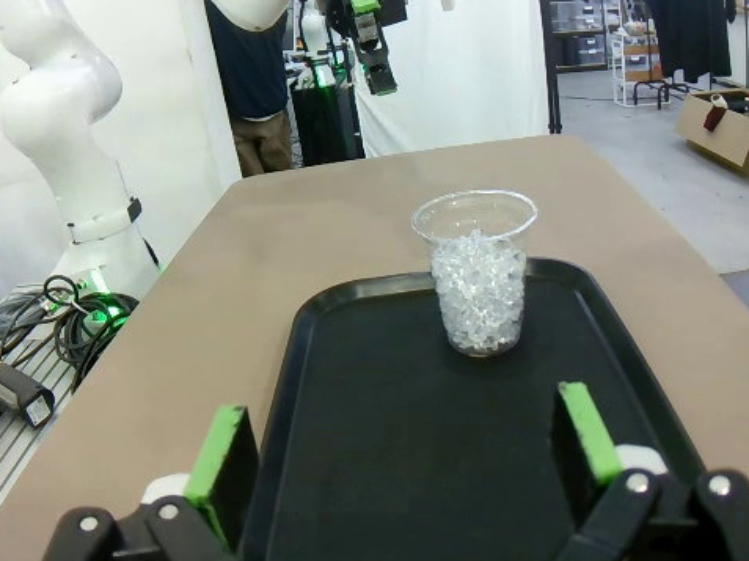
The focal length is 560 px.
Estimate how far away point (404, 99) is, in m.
2.541
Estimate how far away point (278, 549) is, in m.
0.283
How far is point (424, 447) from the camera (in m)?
0.343
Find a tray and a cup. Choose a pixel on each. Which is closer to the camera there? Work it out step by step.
Tray: pixel (409, 470), depth: about 32.8 cm
Cup: pixel (495, 214), depth: about 41.9 cm
Depths: 32.8 < 41.9
Closer: tray
